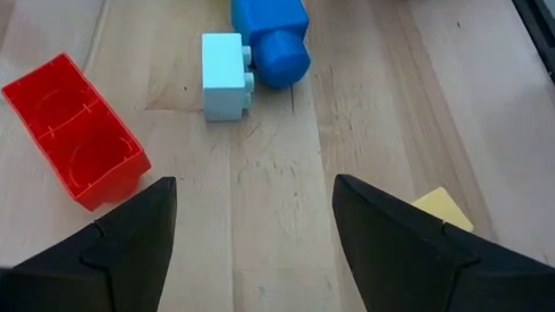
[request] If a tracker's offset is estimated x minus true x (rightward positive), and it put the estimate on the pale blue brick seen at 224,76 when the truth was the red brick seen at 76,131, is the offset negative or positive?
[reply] positive
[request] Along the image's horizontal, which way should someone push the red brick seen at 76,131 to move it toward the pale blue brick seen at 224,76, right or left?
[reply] right
